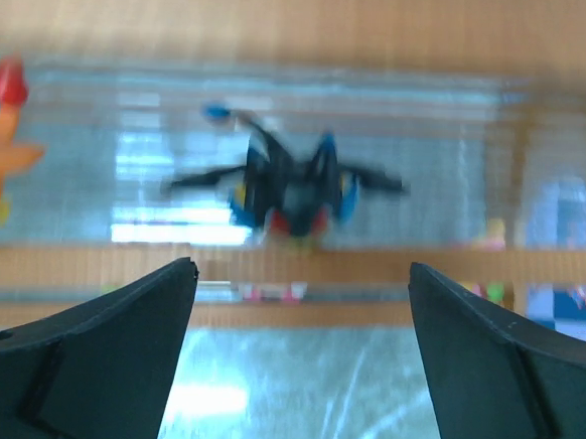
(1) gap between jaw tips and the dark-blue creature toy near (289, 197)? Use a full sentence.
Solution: The distance from the fingertips to the dark-blue creature toy near (289, 197) is 32 mm.
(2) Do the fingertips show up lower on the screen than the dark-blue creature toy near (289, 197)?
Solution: Yes.
